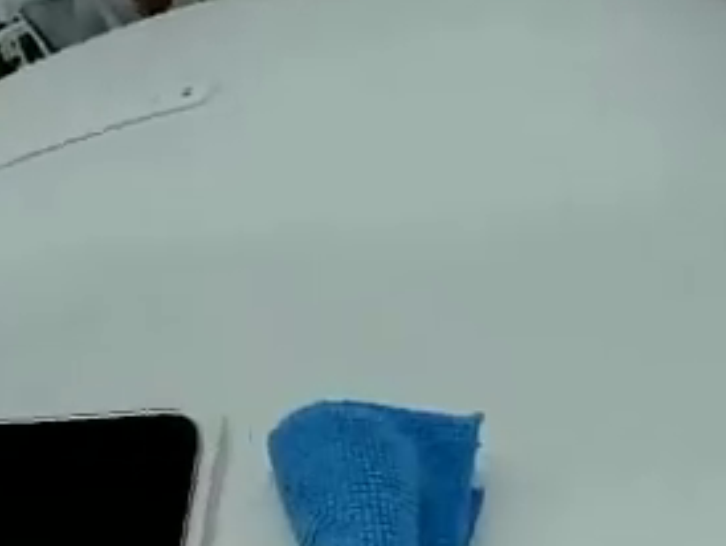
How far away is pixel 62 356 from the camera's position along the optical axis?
0.223 m

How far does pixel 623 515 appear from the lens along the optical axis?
0.134 metres

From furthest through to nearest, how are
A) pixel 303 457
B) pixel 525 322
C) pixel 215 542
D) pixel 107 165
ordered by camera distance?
pixel 107 165, pixel 525 322, pixel 215 542, pixel 303 457

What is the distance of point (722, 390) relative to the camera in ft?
0.521

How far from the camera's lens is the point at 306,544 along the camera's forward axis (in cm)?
10.9

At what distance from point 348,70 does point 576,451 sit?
359 millimetres

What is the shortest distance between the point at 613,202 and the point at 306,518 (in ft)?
0.676

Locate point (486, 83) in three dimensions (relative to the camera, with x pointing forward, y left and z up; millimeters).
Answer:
(369, -86, 134)

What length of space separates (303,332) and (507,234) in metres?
0.097

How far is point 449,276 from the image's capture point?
21.9 cm

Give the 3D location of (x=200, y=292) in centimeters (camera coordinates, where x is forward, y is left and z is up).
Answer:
(23.9, 7.2, -0.8)

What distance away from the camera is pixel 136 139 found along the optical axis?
407 millimetres

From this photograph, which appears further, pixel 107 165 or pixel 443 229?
pixel 107 165

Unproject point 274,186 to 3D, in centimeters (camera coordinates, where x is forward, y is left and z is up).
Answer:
(29.9, 4.8, 4.7)

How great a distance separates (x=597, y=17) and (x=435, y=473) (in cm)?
52.0

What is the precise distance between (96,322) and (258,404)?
10.5cm

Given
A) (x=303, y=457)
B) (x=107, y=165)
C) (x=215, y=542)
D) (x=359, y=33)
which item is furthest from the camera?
(x=359, y=33)

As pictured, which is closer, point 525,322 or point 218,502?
point 218,502

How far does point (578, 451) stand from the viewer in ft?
0.500

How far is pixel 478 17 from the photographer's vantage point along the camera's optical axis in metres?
0.507

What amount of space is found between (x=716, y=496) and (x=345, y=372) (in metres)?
0.130

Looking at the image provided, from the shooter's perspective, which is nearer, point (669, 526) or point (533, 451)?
point (669, 526)

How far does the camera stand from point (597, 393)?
16.7 centimetres
